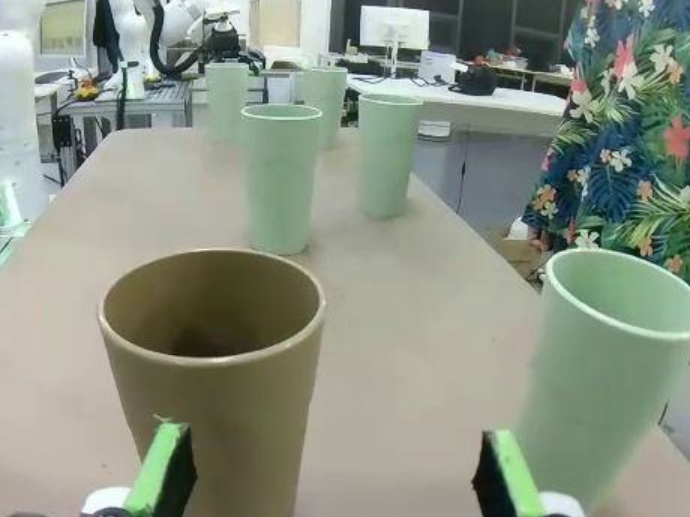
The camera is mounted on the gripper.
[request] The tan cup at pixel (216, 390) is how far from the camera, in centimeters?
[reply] 17.0 cm.
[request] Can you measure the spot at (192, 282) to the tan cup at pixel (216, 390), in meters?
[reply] 0.081 m.
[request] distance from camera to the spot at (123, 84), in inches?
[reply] 89.4 in.
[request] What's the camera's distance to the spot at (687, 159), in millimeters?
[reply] 611 mm.
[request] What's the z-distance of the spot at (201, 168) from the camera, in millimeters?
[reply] 906 mm.
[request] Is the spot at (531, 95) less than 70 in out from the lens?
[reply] No.
